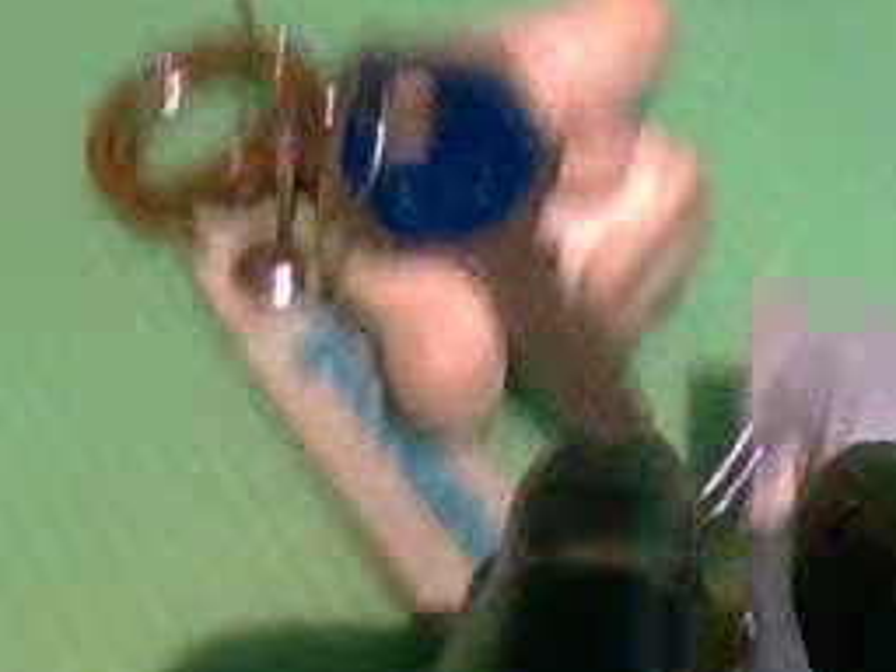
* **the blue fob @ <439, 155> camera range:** 12.9 cm
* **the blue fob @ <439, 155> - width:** 1.9 cm
